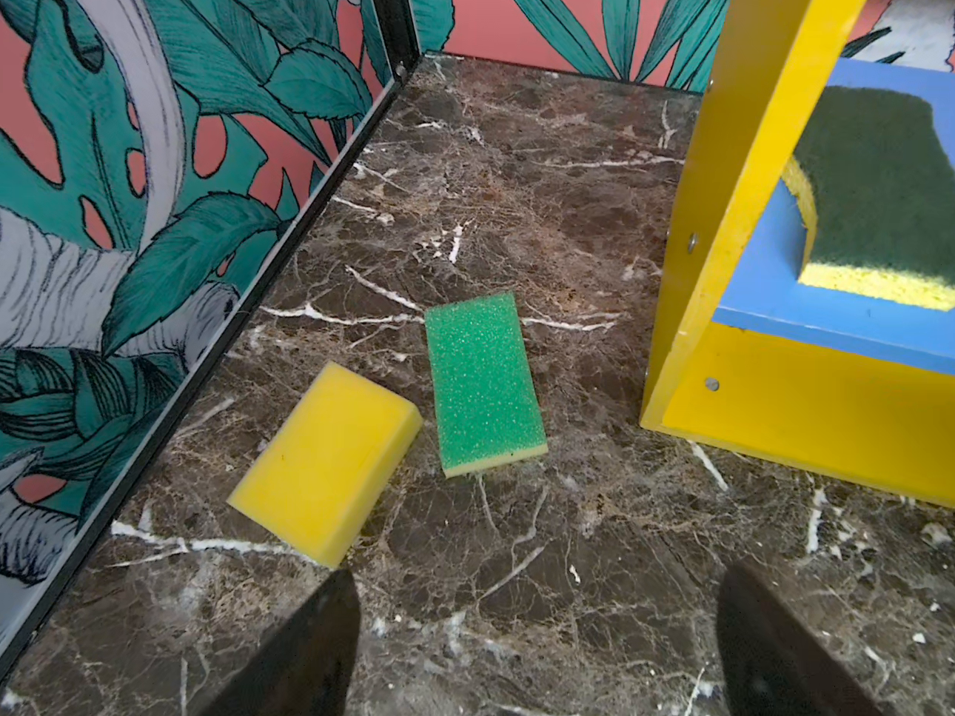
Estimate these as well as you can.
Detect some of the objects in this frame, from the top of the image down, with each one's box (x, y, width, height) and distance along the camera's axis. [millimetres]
green sponge: [426, 293, 121, 183]; 330 mm
yellow sponge: [228, 363, 194, 204]; 297 mm

